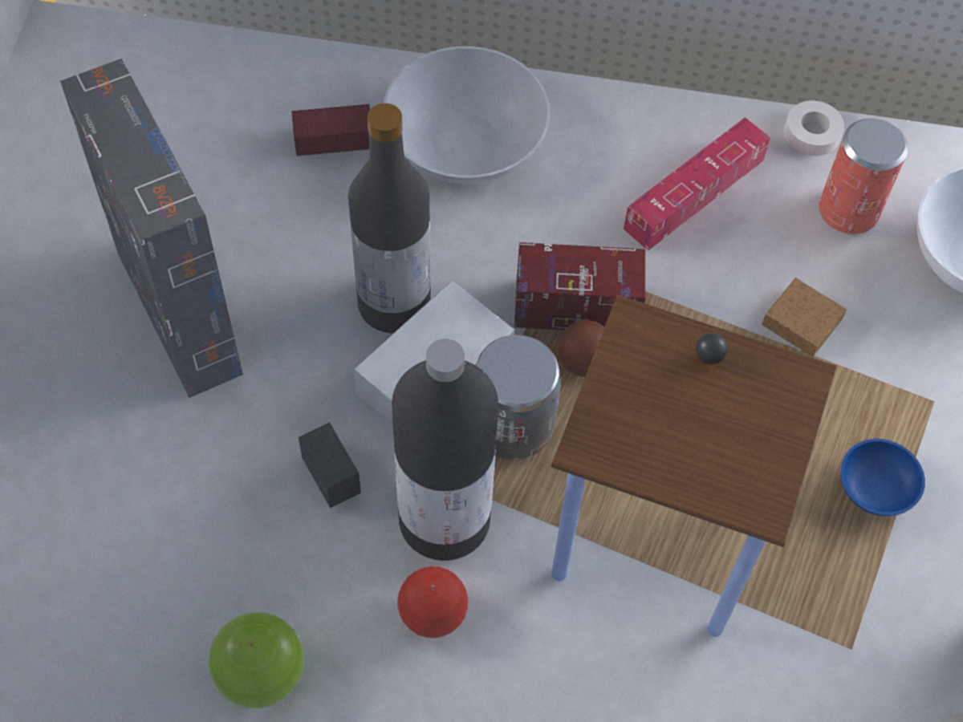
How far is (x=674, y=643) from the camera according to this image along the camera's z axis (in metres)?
1.376

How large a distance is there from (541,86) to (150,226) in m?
0.536

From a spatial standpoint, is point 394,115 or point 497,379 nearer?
point 394,115

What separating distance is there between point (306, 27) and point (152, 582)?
2.504ft

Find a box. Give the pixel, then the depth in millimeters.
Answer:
(696, 184), 1584 millimeters

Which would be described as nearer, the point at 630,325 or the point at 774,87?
the point at 630,325

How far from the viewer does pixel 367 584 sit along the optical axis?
4.587 ft

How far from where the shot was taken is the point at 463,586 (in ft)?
4.443

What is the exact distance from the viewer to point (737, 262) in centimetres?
158.7

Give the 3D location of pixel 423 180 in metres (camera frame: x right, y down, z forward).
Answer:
(-0.054, -0.168, 1.390)

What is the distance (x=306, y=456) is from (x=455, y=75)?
494 mm

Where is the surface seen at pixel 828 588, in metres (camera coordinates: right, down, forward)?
(0.326, 0.214, 1.406)

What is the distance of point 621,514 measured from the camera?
143.9 centimetres

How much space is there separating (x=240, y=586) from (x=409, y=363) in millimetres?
267

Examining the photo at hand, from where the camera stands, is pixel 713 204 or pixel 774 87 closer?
pixel 713 204

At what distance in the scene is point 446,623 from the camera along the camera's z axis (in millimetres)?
1335

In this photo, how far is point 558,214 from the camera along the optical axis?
1.613 metres

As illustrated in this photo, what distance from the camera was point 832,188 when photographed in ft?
5.147
